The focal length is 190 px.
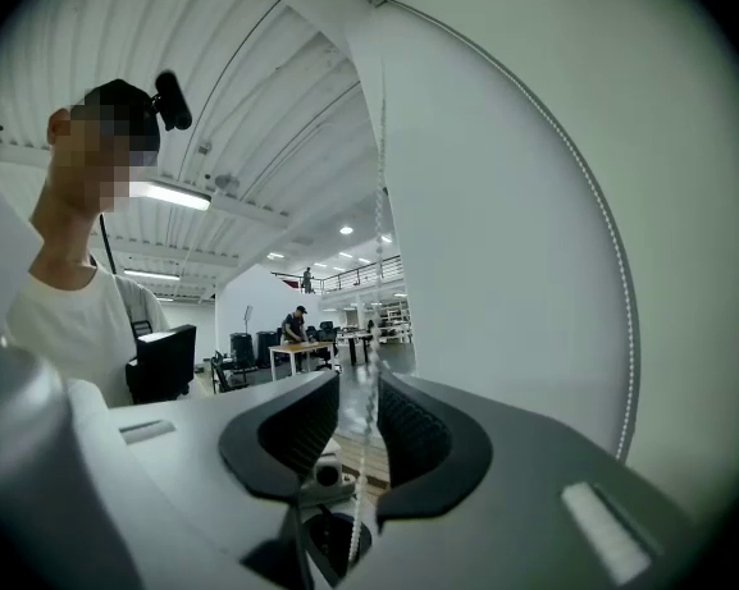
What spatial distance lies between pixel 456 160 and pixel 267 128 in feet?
5.230

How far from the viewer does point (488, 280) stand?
0.522 feet

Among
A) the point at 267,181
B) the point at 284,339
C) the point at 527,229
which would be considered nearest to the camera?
the point at 527,229

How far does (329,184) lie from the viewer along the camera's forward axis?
1.784 meters

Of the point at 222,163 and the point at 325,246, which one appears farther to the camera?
the point at 325,246

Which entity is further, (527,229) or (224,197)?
(224,197)

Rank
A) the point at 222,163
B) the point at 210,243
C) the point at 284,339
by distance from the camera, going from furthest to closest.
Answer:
the point at 284,339, the point at 210,243, the point at 222,163

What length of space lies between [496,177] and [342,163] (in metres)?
1.778

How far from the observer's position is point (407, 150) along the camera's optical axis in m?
0.204

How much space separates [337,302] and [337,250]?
1.235 meters

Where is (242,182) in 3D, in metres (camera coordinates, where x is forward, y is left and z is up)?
(1.474, 1.226, 1.079)

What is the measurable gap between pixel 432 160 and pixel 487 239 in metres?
0.113

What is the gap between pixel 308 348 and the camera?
295.6cm

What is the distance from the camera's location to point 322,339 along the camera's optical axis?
12.152ft

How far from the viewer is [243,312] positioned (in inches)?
153.21

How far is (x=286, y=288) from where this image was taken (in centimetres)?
442.8

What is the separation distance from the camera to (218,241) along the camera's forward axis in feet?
7.985

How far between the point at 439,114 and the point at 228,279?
14.620 ft

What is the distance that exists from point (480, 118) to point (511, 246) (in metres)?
0.152

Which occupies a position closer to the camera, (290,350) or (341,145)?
(341,145)

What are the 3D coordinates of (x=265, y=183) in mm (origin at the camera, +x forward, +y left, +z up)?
(1574, 1019, 1088)

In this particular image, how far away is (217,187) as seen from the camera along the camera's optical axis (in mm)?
1069

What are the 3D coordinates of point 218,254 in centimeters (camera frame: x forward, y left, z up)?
(282.8, 267.9, 69.4)
